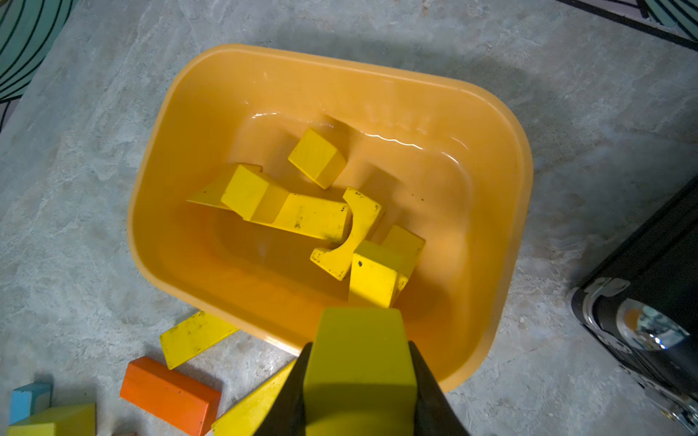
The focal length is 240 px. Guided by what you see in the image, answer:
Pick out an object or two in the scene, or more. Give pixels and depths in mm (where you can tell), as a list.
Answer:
- orange-yellow tub (320, 62): 162 mm
- yellow block (360, 376)

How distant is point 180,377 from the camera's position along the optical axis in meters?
0.212

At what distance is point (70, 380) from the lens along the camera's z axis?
9.27 inches

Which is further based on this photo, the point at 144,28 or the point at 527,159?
the point at 144,28

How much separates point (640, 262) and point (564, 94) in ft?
0.401

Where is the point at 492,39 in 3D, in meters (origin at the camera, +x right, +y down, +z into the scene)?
(0.115, -0.136, 0.202)

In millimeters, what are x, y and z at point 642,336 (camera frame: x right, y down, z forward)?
(135, 53, 113)

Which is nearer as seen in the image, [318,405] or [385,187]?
[318,405]

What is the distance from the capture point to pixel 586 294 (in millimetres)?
148

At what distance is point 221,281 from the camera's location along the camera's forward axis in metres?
0.180

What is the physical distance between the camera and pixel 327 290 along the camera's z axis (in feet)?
0.641

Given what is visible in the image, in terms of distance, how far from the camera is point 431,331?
16.8 centimetres

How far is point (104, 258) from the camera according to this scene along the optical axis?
0.795 feet

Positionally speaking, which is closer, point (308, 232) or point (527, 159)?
point (527, 159)

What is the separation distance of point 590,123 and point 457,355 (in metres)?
0.187

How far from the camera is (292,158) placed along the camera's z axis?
187 mm

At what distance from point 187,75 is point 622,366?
1.184 ft

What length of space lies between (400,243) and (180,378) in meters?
0.218
